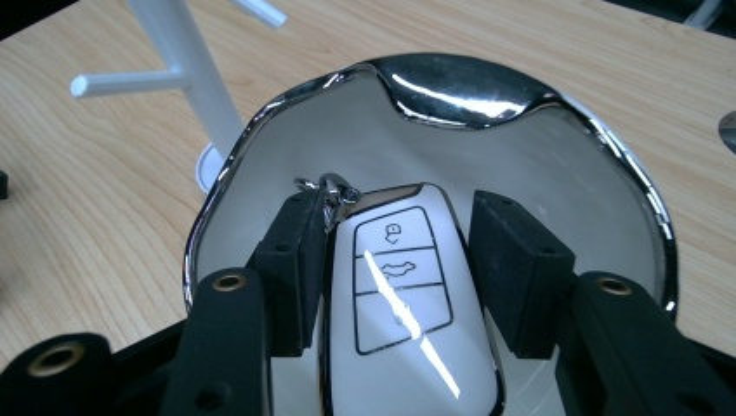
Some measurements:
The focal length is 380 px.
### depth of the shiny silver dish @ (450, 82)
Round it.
Close to 4 inches.

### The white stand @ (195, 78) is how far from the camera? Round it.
Maybe 6 inches.

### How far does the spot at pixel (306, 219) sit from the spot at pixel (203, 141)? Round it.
It comes to 8 inches.

